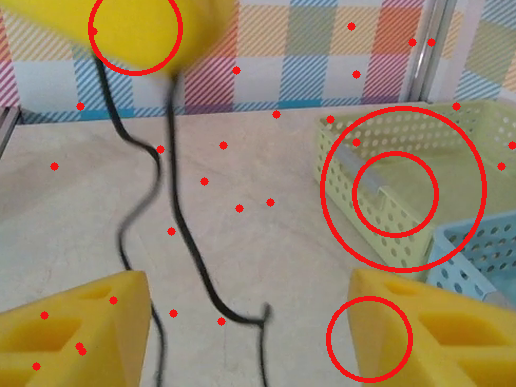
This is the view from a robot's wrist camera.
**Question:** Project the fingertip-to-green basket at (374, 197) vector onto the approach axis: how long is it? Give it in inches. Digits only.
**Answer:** 10.2

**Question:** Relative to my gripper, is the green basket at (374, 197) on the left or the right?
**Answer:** right

